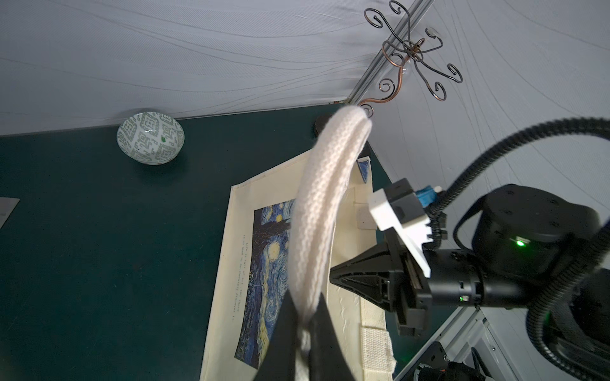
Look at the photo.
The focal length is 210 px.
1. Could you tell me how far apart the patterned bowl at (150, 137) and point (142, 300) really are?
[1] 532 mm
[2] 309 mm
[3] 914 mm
2
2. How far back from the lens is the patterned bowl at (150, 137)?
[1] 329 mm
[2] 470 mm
2
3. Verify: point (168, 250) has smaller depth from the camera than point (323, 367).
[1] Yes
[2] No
2
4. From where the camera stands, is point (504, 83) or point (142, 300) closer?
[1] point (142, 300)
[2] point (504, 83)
1
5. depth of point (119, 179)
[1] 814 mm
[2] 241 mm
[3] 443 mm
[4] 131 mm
3
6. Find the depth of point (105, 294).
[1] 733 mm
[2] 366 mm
2
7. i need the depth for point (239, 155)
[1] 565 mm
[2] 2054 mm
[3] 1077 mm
1
